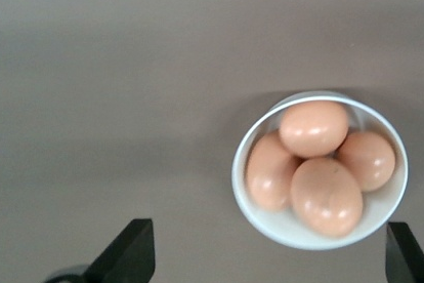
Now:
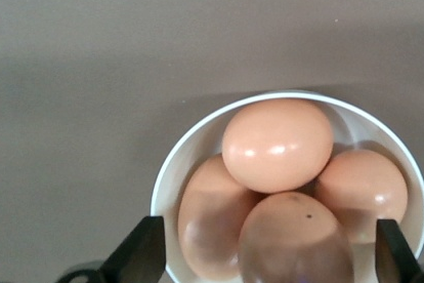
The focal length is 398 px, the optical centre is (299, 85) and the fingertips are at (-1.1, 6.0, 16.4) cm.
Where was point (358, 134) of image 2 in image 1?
[364, 121]
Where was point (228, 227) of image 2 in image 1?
[283, 177]
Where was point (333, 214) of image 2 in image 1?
[349, 170]
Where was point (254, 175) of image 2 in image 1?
[299, 147]
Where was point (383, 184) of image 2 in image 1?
[380, 153]
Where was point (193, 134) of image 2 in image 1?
[259, 123]
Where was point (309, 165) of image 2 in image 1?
[334, 141]
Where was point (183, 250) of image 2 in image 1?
[252, 191]
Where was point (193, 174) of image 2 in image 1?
[255, 145]
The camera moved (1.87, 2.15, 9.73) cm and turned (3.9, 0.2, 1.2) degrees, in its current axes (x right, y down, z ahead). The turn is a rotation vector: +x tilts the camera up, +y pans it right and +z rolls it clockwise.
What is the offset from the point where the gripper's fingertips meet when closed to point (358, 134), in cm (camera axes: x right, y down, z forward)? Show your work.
Match in image 1: (364, 121)
Lens distortion: small
With the camera's turn undone = (364, 121) rotated by (-3.9, -0.2, -1.2) degrees = (364, 147)
Disparity in y = 147 − 134 = 13 px
Pixels from centre = 147 − 85 = 62 px
Depth = (focal length × move down − pixels from centre × move ahead) / disparity = (398 × 2.15 − 62 × 9.73) / 13 = (855.7 − 603.26) / 13 = 252.44 / 13 = 19.4 cm
Right of the camera = (x − centre x) × depth / focal length = (358 − 299) × 19.4 / 398 = 2.9 cm
Down from the camera = (y − centre y) × depth / focal length = (134 − 85) × 19.4 / 398 = 2.4 cm
From the fingertips = (right, down, depth) − fingertips = (2.9, 2.4, 19.4) − (-1.1, 6.0, 16.4) = (4.0, -3.6, 3.0) cm
Between the fingers? no
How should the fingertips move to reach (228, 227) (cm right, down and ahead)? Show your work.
Match in image 1: (283, 177)
Lens distortion: small
With the camera's turn undone = (283, 177) rotated by (-3.9, -0.2, -1.2) degrees = (284, 206)
Disparity in x = 284 − 228 = 56 px
Pixels from centre = 284 − 299 = -15 px
Depth = (focal length × move right − pixels from centre × move ahead) / disparity = (398 × 1.87 − (-15) × 9.73) / 56 = (744.26 − (-145.95)) / 56 = 890.21 / 56 = 15.9 cm
Right of the camera = (x − centre x) × depth / focal length = (228 − 299) × 15.9 / 398 = -2.8 cm
Down from the camera = (y − centre y) × depth / focal length = (227 − 85) × 15.9 / 398 = 5.7 cm
From the fingertips = (right, down, depth) − fingertips = (-2.8, 5.7, 15.9) − (-1.1, 6.0, 16.4) = (-1.7, -0.3, -0.5) cm
Between the fingers? yes
